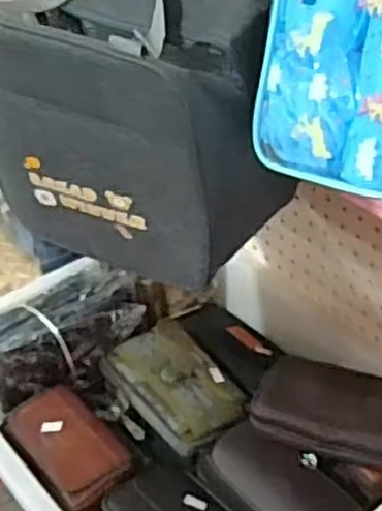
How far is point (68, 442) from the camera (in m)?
0.802
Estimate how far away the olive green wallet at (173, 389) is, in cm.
88.4
